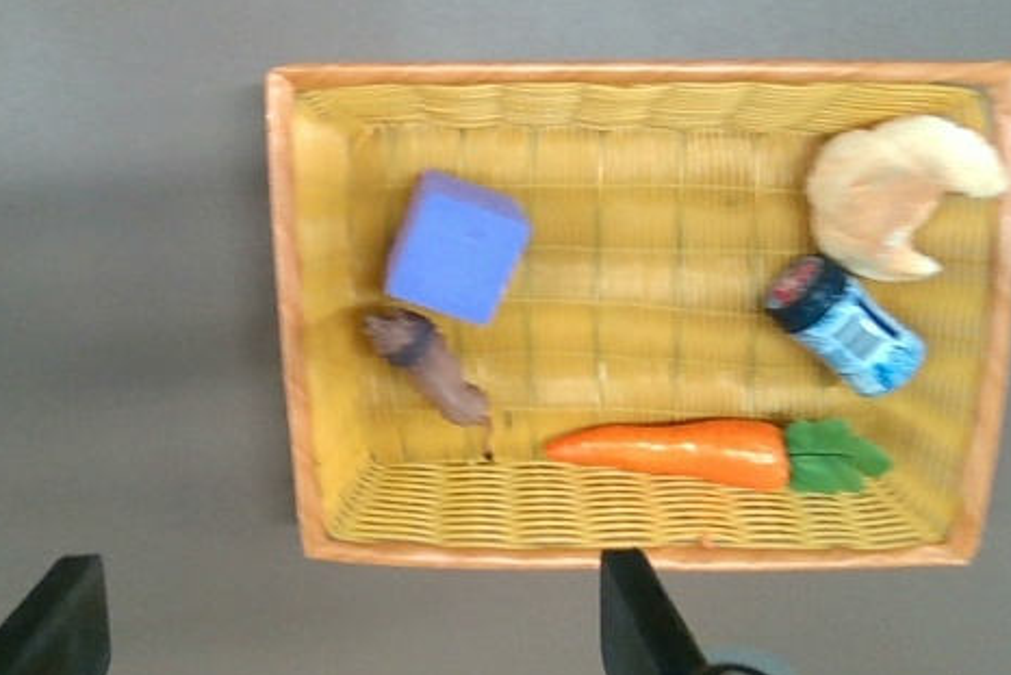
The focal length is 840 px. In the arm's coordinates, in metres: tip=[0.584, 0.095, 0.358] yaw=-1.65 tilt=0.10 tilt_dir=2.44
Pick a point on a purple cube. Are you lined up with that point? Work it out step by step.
Purple cube: at (463, 237)
Where the gripper would land: (419, 260)
Offset right in the picture: about 0.024 m
Offset up in the picture: about 0.012 m
Picture right, in the arm's axes = (cos(yaw), sin(yaw)) = (cos(-1.65), sin(-1.65)) = (-0.079, -0.997)
Picture up, in the arm's axes = (-sin(yaw), cos(yaw)) = (0.997, -0.079)
Move = offset right * picture right + offset up * picture up = 0.024 * (-0.079, -0.997) + 0.012 * (0.997, -0.079) = (0.010, -0.025) m
New position = tip + move = (0.584, 0.095) + (0.010, -0.025) = (0.594, 0.070) m
Length of the move = sqrt(0.010^2 + (-0.025)^2) = 0.027 m
Lined up (within 0.02 m)? 0.027 >= 0.02, so no
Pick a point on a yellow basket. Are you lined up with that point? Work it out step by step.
Yellow basket: at (656, 172)
Where the gripper would land: (419, 260)
Offset right in the picture: about 0.139 m
Offset up in the picture: about 0.039 m
Picture right, in the arm's axes = (cos(yaw), sin(yaw)) = (cos(-1.65), sin(-1.65)) = (-0.079, -0.997)
Picture up, in the arm's axes = (-sin(yaw), cos(yaw)) = (0.997, -0.079)
Move = offset right * picture right + offset up * picture up = 0.139 * (-0.079, -0.997) + 0.039 * (0.997, -0.079) = (0.028, -0.142) m
New position = tip + move = (0.584, 0.095) + (0.028, -0.142) = (0.612, -0.047) m
Length of the move = sqrt(0.028^2 + (-0.142)^2) = 0.145 m
Lined up (within 0.02 m)? 0.145 >= 0.02, so no
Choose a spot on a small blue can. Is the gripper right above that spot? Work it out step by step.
Small blue can: at (825, 309)
Where the gripper would land: (419, 260)
Offset right in the picture: about 0.228 m
Offset up in the picture: about -0.035 m
Picture right, in the arm's axes = (cos(yaw), sin(yaw)) = (cos(-1.65), sin(-1.65)) = (-0.079, -0.997)
Picture up, in the arm's axes = (-sin(yaw), cos(yaw)) = (0.997, -0.079)
Move = offset right * picture right + offset up * picture up = 0.228 * (-0.079, -0.997) + (-0.035) * (0.997, -0.079) = (-0.053, -0.225) m
New position = tip + move = (0.584, 0.095) + (-0.053, -0.225) = (0.531, -0.130) m
Length of the move = sqrt((-0.053)^2 + (-0.225)^2) = 0.231 m
Lined up (within 0.02 m)? 0.231 >= 0.02, so no
